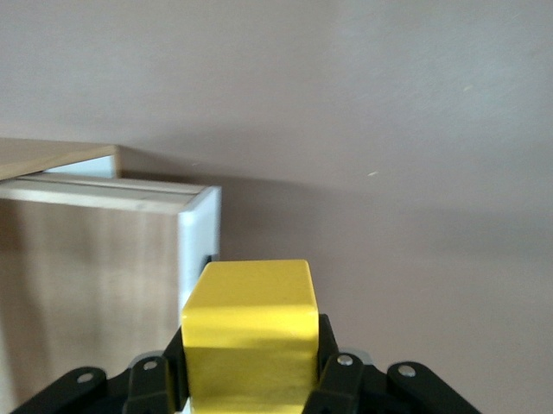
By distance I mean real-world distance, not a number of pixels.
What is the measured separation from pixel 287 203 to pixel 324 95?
5.36 inches

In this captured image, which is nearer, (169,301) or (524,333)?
(169,301)

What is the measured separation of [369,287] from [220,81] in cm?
31.7

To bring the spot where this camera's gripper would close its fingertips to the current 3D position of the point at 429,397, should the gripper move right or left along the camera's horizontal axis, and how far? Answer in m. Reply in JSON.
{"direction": "right", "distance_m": 0.053}

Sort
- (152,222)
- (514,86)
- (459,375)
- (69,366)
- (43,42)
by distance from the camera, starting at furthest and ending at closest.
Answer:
(459,375), (43,42), (514,86), (69,366), (152,222)

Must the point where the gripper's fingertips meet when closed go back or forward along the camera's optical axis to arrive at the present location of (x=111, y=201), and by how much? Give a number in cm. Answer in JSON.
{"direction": "forward", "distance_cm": 11.1}

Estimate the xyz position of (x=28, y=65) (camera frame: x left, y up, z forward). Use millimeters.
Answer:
(311, 179, 412)

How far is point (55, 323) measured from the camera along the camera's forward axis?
315 millimetres

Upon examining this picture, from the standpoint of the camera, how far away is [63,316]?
12.29 inches

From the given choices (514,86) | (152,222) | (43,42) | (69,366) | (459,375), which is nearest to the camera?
(152,222)

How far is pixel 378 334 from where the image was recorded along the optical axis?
1.487 feet

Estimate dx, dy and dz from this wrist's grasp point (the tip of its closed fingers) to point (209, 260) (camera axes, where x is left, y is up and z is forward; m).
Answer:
(0.060, 0.007, 0.180)

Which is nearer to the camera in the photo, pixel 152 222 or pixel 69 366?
pixel 152 222

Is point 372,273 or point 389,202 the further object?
point 372,273

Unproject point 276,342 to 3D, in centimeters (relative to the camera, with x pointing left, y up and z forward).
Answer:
(0.1, -4.8, 11.9)

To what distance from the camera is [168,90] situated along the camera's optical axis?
39.8 centimetres

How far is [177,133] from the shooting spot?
0.411 meters

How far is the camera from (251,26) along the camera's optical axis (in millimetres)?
369

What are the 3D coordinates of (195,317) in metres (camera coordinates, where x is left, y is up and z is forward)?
(0.029, -0.039, 0.118)

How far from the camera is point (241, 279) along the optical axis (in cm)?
14.2

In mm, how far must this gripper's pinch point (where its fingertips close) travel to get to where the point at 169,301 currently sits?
156

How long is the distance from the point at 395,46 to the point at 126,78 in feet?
1.025

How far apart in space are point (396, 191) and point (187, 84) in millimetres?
278

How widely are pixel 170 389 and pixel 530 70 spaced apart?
43.3cm

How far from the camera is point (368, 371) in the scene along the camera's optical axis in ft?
0.374

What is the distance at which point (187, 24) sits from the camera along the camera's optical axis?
37.5 centimetres

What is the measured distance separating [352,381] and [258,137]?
334mm
